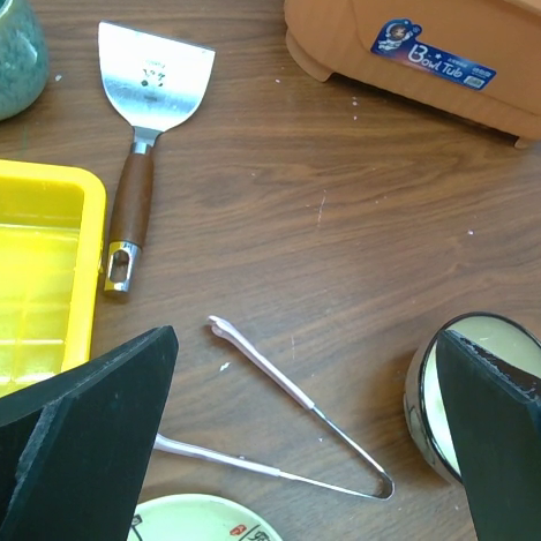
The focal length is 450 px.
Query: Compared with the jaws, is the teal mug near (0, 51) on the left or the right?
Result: left
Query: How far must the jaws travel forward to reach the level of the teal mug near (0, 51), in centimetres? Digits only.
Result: 21.5
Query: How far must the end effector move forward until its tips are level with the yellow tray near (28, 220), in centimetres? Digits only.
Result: 14.9
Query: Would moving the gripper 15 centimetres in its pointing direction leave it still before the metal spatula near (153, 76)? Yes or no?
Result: Yes.
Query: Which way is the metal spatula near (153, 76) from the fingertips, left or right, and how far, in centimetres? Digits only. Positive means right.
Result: -13.6
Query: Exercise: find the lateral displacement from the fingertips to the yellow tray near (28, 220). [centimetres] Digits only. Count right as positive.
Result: -19.8
